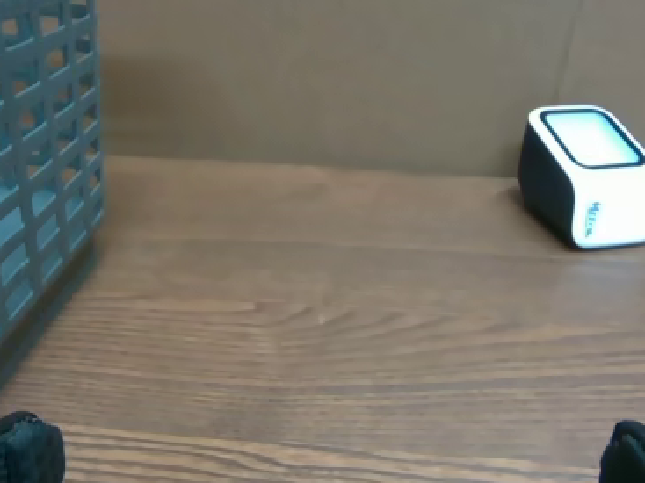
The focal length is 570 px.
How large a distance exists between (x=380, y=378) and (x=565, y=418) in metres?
0.11

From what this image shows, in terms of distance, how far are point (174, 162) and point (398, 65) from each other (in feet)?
0.86

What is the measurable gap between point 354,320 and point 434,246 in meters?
0.13

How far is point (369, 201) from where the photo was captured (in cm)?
55.6

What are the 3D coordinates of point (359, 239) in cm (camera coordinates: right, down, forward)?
(3.2, -0.1, 49.0)

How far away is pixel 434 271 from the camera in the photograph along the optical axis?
0.45 m

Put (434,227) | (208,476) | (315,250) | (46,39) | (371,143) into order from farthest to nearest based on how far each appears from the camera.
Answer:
(371,143), (434,227), (315,250), (46,39), (208,476)

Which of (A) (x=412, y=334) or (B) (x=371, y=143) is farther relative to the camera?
(B) (x=371, y=143)

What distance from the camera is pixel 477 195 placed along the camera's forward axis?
572 mm

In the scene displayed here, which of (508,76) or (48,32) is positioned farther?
(508,76)

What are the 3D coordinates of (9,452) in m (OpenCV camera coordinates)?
(-0.047, 0.031, 0.085)

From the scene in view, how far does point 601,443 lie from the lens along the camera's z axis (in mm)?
306

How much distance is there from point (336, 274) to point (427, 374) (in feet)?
0.40

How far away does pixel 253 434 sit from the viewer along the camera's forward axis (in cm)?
30.7

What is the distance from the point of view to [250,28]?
1.903 ft

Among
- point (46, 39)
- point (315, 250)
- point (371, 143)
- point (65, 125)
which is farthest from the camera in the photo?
point (371, 143)

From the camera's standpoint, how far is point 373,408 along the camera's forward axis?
0.33 metres

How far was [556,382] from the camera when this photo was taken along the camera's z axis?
34.5 cm

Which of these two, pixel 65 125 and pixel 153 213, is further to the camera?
pixel 153 213

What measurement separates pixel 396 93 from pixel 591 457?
0.40m

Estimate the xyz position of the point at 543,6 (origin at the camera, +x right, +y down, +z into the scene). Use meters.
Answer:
(0.208, -0.221, 0.532)

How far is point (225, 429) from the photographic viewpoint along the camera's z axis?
30.9 cm

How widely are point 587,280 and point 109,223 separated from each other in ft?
1.32
